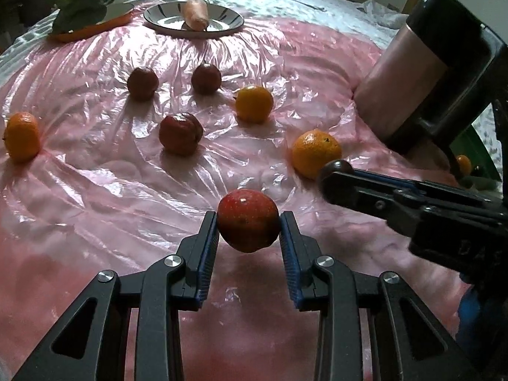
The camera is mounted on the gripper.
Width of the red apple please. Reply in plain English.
3.0 cm wide.
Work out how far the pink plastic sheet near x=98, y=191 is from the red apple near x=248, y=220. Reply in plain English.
11.2 cm
